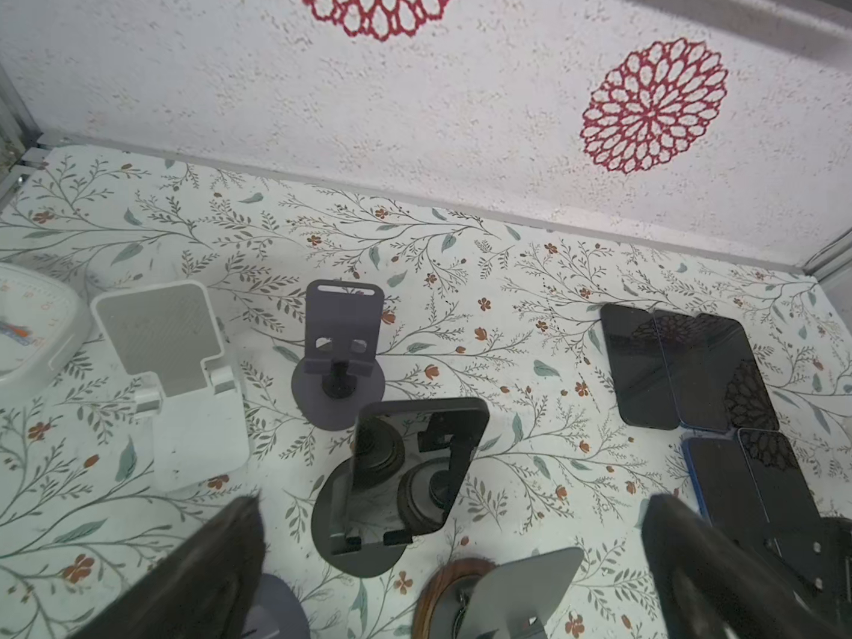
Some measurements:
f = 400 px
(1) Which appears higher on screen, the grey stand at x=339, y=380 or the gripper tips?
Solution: The grey stand at x=339, y=380 is higher in the 2D image.
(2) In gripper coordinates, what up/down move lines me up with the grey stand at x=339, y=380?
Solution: Go 6.1 inches down.
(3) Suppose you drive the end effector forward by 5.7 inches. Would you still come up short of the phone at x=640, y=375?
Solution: Yes
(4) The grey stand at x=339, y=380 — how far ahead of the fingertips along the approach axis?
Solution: Something like 9.4 inches.
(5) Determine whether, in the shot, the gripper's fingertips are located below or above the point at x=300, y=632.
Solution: In the shot, the gripper's fingertips are above the point at x=300, y=632.
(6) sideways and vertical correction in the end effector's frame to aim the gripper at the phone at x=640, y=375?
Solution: Move the gripper 8.0 inches to the right and 8.2 inches down.
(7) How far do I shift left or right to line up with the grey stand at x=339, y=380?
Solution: About 4.6 inches to the left, I think.
